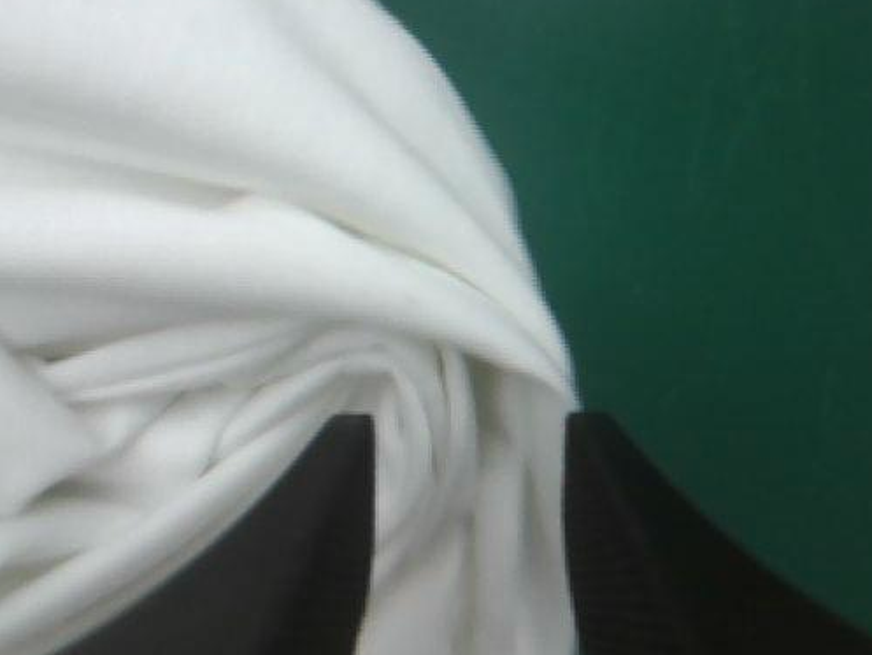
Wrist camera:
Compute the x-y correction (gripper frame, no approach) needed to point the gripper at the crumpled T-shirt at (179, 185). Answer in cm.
left 4.3 centimetres, then up 3.6 centimetres

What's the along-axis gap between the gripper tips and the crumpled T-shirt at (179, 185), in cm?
1.8 centimetres

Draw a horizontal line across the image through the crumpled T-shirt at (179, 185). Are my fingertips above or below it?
below

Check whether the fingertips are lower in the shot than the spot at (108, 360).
yes

